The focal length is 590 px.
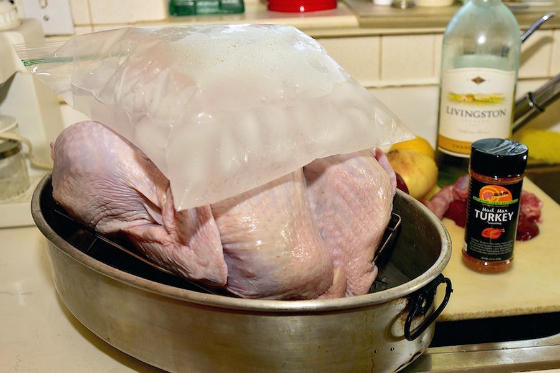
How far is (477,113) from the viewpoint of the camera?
106 centimetres

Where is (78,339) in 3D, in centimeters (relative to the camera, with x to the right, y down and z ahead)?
(-24, 18, 71)

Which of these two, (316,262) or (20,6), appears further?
(20,6)

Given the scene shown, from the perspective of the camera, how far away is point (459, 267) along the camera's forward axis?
0.85 meters

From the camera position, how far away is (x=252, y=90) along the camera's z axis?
577 millimetres

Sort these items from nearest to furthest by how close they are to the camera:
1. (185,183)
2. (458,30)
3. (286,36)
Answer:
(185,183) → (286,36) → (458,30)

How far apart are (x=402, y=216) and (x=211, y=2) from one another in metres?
0.70

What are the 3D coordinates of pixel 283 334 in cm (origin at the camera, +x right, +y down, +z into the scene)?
(0, 13, 53)

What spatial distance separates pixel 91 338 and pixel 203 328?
0.76 feet

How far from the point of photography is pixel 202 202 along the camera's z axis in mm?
529

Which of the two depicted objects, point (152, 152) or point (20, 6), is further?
point (20, 6)

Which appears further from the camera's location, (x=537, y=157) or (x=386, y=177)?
(x=537, y=157)

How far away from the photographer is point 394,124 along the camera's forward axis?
652 millimetres

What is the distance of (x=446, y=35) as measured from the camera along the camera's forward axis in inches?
43.4

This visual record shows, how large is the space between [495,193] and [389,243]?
0.50 ft

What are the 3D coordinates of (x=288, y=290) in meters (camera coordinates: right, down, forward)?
(0.01, 0.11, 0.60)

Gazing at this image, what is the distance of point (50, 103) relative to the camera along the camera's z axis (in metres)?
1.12

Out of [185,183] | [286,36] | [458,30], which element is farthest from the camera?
[458,30]

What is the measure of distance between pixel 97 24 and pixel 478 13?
0.72 meters

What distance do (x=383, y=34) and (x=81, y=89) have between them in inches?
27.1

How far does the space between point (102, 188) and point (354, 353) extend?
0.32 meters

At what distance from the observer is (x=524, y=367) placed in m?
0.67

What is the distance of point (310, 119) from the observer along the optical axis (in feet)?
1.96
